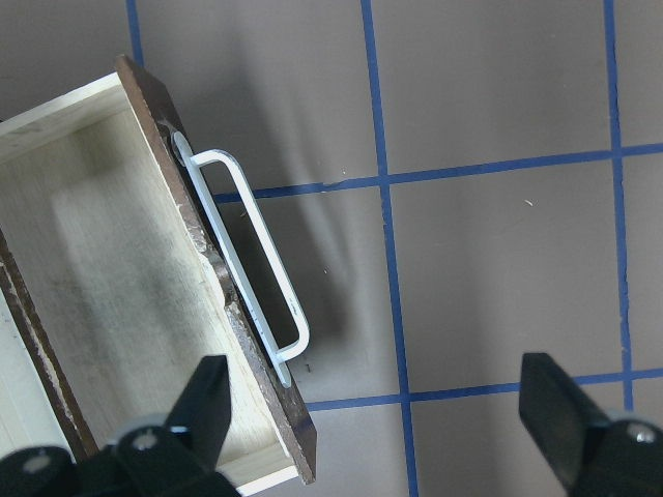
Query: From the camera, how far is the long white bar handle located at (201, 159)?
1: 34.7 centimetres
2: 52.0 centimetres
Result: 1
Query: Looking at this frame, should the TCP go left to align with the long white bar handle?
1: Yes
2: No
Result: 1
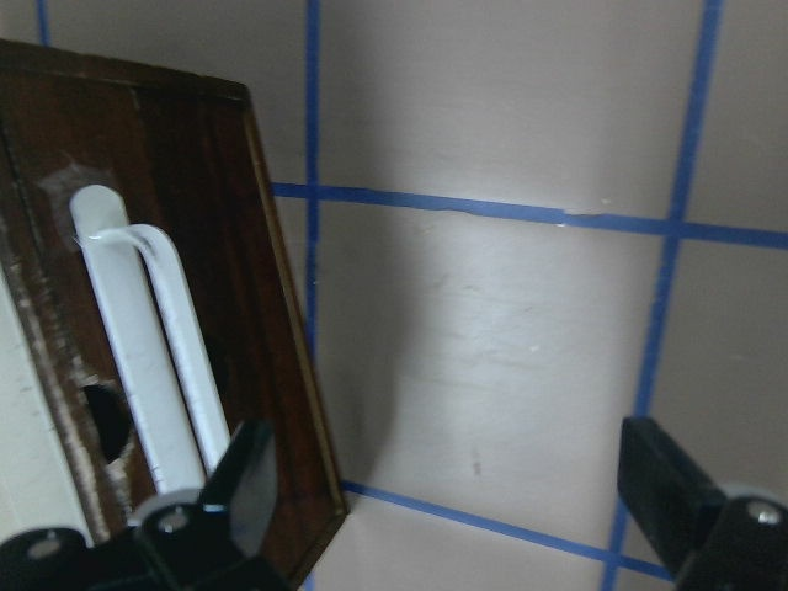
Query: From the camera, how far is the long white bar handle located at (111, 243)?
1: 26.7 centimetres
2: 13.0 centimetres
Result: 1
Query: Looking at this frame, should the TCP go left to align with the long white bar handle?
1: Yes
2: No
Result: 1
